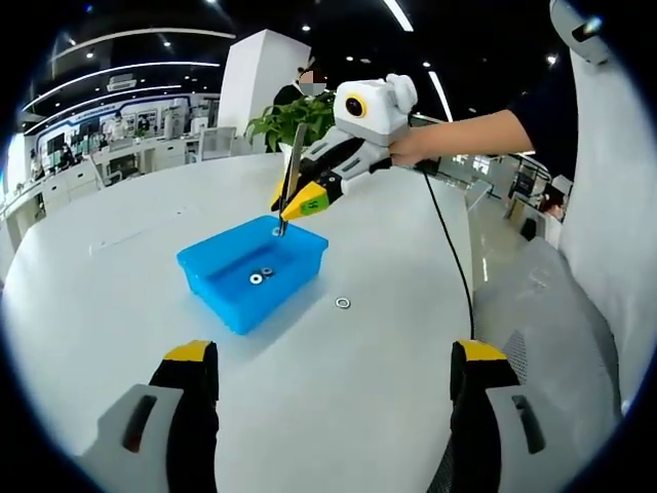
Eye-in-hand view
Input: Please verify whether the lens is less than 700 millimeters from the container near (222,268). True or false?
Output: true
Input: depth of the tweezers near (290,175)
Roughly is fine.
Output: It's roughly 8 inches from the lens.
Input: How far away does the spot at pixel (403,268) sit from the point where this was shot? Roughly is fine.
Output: 14 inches or so.
